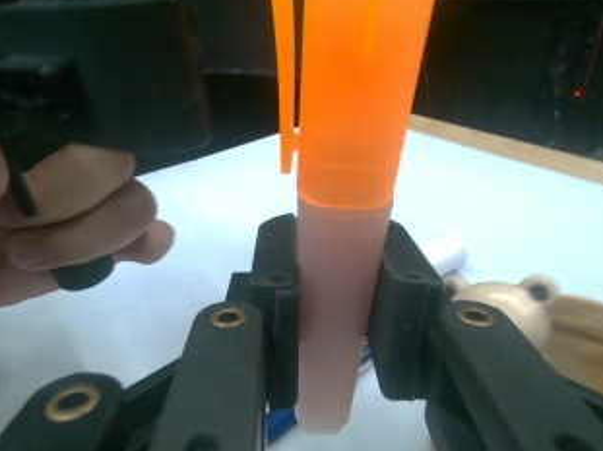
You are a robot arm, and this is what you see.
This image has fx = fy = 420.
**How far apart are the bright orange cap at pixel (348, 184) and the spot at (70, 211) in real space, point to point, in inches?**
4.3in

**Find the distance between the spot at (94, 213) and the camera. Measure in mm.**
144mm

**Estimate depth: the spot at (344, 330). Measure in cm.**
8.8cm

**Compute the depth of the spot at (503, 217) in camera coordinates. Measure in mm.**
350mm

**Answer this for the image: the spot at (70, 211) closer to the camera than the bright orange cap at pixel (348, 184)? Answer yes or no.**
No

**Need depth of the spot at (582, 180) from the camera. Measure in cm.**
39.3cm

